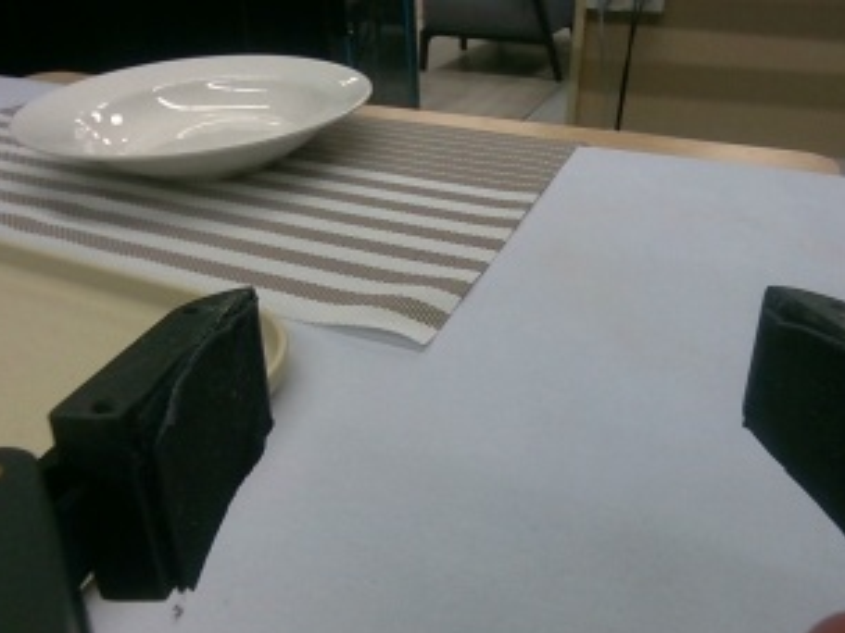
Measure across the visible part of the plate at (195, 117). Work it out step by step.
Physical size: about 19.6 cm
Opposite edges: (15, 117), (340, 117)
Size in the image = 340 - 15 = 325 px
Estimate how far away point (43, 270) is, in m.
0.266
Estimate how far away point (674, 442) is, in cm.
19.0
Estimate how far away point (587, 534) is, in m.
0.164
